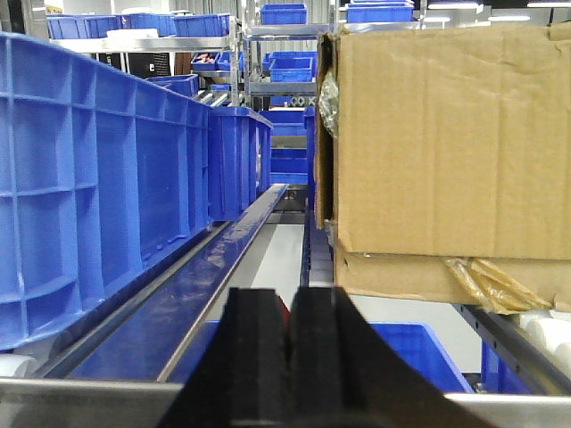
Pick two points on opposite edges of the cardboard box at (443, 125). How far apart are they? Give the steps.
Actual size: about 19.0 cm
Endpoints: (443, 29), (443, 300)
Apparent size = 300 - 29 = 271 px
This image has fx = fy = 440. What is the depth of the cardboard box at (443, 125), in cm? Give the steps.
Depth = focal length * actual size / apparent size = 440 * 19.0 / 271 = 30.8 cm
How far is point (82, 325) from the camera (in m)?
0.271
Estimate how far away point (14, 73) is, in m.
0.218
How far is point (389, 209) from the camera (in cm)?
31.5
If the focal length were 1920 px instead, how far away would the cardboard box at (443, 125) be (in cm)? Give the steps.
Depth = focal length * actual size / apparent size = 1920 * 19.0 / 271 = 134.6 cm
